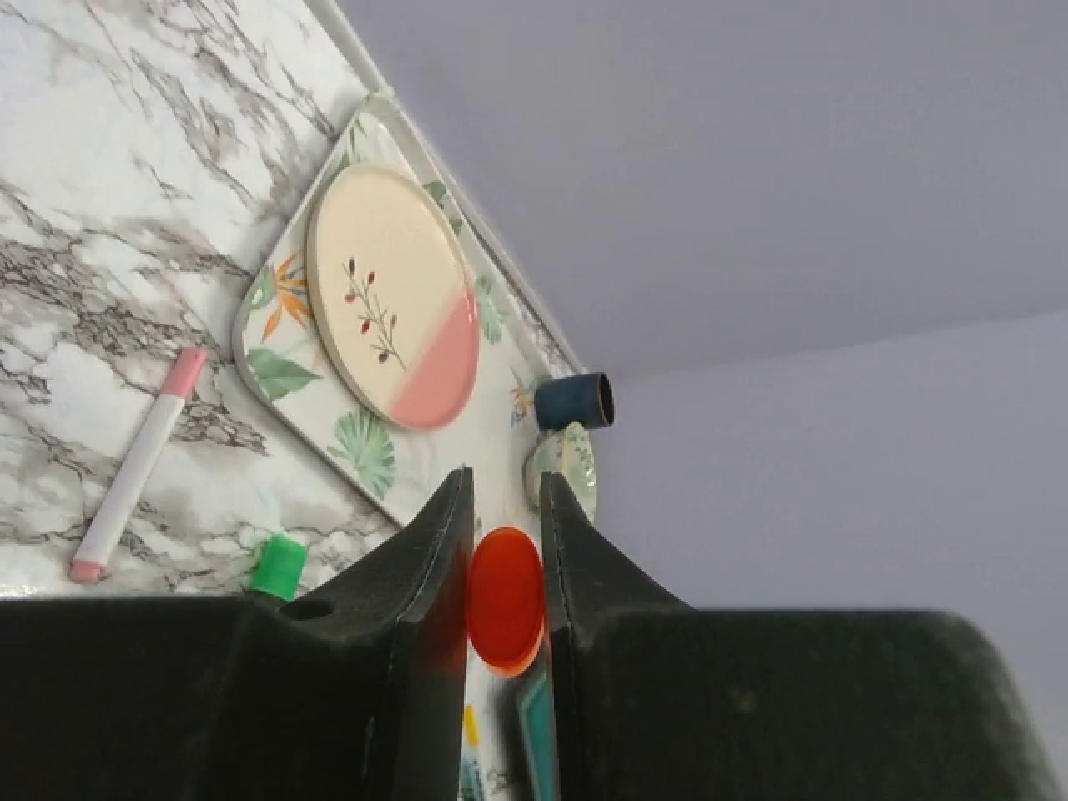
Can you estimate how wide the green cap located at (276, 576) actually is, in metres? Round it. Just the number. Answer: 0.02
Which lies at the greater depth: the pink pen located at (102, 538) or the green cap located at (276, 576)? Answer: green cap
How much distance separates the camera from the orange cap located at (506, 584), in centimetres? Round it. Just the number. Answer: 12
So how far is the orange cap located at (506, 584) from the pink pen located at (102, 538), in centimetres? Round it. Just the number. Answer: 24
